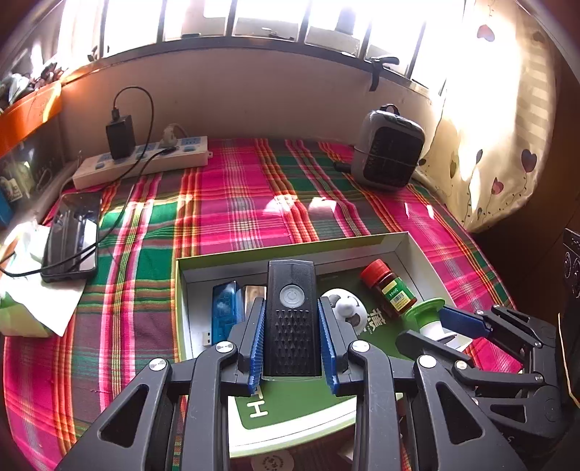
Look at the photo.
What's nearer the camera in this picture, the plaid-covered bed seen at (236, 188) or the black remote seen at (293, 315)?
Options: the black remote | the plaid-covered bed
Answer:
the black remote
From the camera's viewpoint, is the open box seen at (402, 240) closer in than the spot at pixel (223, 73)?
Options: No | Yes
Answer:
Yes
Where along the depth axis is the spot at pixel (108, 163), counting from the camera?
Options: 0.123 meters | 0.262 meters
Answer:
0.262 meters
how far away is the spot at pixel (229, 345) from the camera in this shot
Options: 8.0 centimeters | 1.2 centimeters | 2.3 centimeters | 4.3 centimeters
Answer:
8.0 centimeters
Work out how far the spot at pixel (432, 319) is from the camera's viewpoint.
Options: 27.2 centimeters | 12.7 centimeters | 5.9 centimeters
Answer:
12.7 centimeters
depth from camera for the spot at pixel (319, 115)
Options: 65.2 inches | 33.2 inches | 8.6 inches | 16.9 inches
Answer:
16.9 inches
